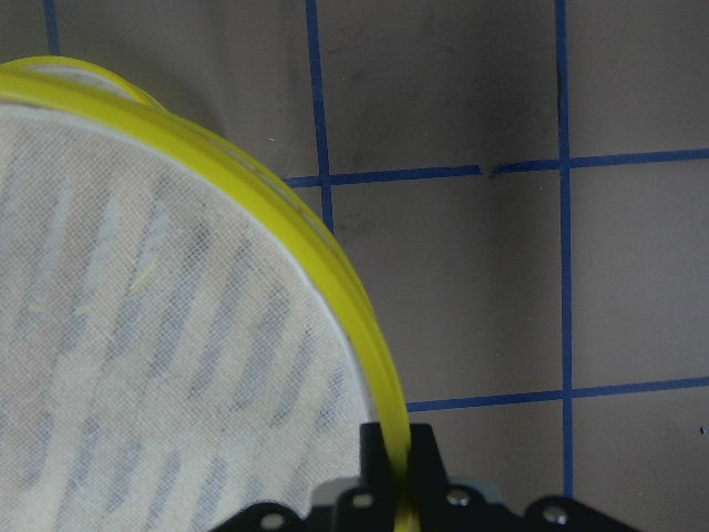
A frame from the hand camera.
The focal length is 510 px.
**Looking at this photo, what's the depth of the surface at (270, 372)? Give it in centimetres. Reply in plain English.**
From where the picture was taken, the surface at (270, 372) is about 15.9 cm away.

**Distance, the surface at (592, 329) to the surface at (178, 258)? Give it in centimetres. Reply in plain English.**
A string stretched from the surface at (592, 329) to the surface at (178, 258) would measure 48.3 cm.

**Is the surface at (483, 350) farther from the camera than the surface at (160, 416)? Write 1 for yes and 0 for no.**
1

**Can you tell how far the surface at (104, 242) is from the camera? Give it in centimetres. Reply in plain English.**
The camera's distance to the surface at (104, 242) comes out to 14.9 cm.

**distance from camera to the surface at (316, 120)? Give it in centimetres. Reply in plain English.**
In this image, the depth of the surface at (316, 120) is roughly 49.1 cm.

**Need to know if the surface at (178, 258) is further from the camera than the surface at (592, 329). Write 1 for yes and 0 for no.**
0

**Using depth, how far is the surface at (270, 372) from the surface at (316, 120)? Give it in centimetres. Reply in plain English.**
Taking depth into account, the surface at (270, 372) and the surface at (316, 120) are 37.4 cm apart.

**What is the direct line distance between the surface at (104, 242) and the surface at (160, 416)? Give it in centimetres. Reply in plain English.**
The direct distance between the surface at (104, 242) and the surface at (160, 416) works out to 6.0 cm.

